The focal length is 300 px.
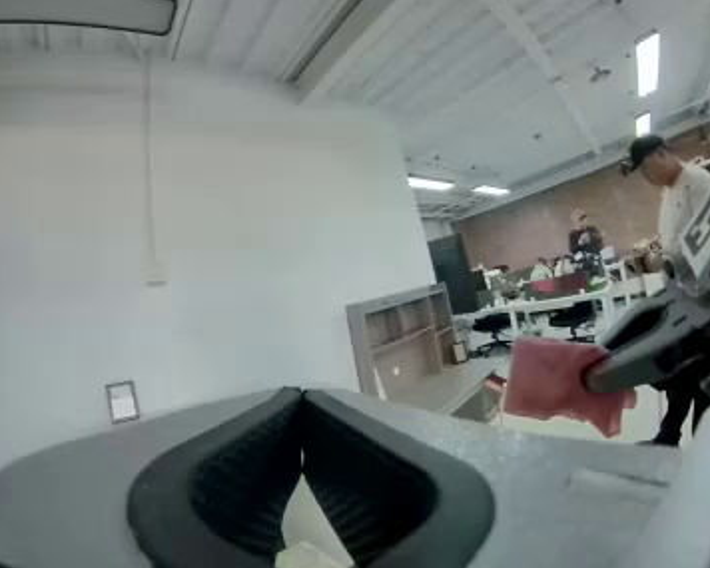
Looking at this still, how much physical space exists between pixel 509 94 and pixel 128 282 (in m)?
3.608

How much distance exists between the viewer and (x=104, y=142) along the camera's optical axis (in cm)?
101.4

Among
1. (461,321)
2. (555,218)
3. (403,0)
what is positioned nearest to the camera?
(403,0)

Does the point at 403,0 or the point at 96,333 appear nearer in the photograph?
the point at 96,333

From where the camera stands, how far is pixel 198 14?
1081 mm

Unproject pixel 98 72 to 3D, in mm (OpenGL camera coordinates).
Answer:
(-1331, 1109, -987)

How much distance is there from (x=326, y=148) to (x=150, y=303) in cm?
152.4

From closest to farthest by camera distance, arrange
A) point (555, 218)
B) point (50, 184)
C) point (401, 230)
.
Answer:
point (50, 184) < point (401, 230) < point (555, 218)

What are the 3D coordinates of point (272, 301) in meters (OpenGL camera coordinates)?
(-0.422, -0.098, -1.503)

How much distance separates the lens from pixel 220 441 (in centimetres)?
7.2

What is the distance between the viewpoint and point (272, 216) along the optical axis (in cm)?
158.4

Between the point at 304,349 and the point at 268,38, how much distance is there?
188.9 cm

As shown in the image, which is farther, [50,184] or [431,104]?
[431,104]

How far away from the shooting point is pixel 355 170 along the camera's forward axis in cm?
212.1

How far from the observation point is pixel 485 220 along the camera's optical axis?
233.24 inches

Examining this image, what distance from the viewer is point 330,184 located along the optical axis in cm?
191.9

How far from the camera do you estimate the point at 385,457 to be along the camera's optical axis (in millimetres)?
76

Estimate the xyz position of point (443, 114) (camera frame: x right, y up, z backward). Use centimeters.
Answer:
(99.4, 175.8, -286.9)

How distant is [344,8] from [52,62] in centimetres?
170.5

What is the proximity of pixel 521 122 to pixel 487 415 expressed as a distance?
3427 millimetres

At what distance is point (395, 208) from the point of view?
2.354 m

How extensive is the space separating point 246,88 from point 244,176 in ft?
2.269

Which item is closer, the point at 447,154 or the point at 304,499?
the point at 304,499
